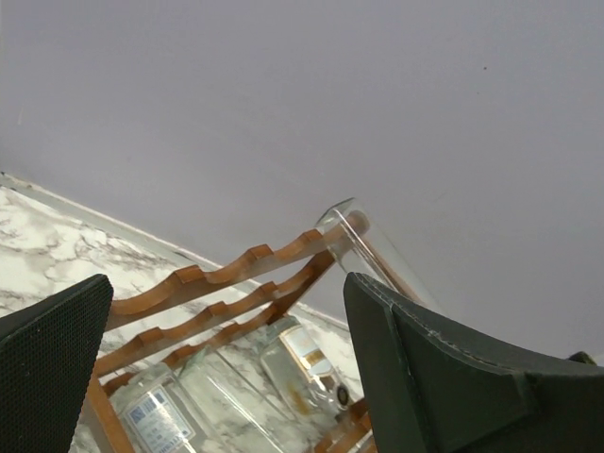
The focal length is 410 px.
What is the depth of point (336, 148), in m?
0.59
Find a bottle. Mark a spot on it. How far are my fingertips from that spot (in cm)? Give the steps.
Where the fingertips would meet: pixel (226, 283), depth ≈ 14.9 cm
Bottle: pixel (299, 370), depth ≈ 58.7 cm
Ahead = object depth - fingertip depth = 58.7 - 14.9 = 43.8 cm
Right of the fingertips ≈ 8.4 cm
Down from the fingertips ≈ 18.2 cm
Total distance = sqrt(ahead^2 + right^2 + down^2) = sqrt(43.8^2 + 8.4^2 + 18.2^2) = 48.2 cm
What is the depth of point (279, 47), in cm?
51.4
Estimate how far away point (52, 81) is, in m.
0.58
